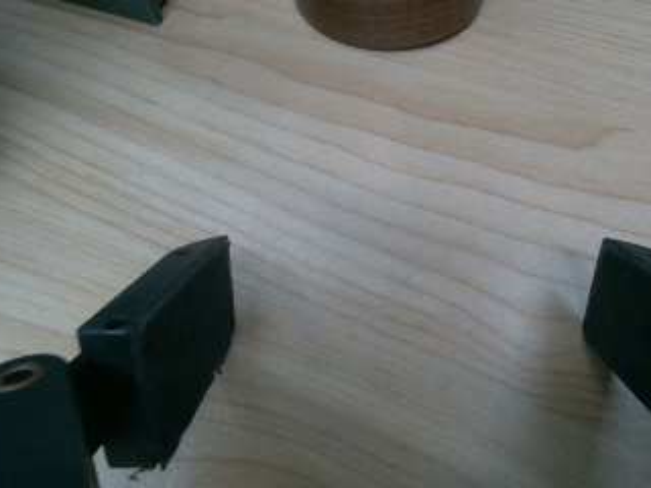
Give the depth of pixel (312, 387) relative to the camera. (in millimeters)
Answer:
Roughly 97 millimetres from the viewpoint.
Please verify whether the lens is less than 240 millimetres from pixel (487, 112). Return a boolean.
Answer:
True
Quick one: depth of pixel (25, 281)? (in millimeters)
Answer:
The depth is 116 millimetres.
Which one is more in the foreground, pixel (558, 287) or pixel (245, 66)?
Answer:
Pixel (558, 287) is in front.
